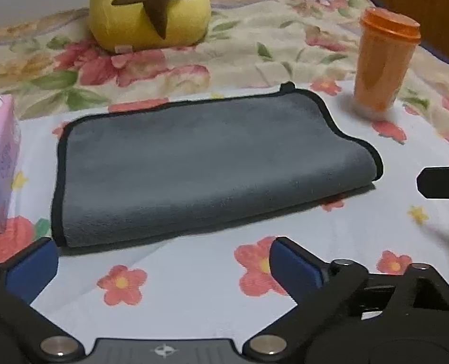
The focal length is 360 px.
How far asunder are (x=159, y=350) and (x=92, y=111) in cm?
39.6

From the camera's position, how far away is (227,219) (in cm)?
28.6

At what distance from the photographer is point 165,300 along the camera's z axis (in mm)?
233

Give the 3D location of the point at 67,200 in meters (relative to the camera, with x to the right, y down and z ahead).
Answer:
(-0.123, 0.016, 0.261)

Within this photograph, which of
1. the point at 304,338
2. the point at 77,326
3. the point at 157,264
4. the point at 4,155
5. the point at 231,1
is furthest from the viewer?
the point at 231,1

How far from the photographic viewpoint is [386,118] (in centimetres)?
44.4

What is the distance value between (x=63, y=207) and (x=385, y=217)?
28.3 cm

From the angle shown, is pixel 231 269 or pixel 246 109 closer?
pixel 231 269

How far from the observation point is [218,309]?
23.2 centimetres

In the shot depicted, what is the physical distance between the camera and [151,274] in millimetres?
247

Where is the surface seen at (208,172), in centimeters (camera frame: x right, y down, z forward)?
(-1.4, -0.9, 31.3)

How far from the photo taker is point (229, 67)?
0.57 metres

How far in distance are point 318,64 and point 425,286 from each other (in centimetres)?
57.1

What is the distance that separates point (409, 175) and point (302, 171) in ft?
0.48

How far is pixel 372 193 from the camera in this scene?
33.2 centimetres

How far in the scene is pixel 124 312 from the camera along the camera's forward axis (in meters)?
0.22

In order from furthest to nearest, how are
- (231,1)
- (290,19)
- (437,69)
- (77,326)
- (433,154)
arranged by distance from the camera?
1. (231,1)
2. (290,19)
3. (437,69)
4. (433,154)
5. (77,326)

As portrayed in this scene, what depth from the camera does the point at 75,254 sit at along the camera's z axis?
0.25 meters

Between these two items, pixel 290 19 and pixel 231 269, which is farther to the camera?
pixel 290 19

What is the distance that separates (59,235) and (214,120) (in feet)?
0.71

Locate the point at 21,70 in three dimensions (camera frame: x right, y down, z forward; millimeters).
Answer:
(-371, -207, 553)

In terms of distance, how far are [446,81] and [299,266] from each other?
2.359ft

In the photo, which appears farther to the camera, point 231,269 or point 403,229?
point 403,229
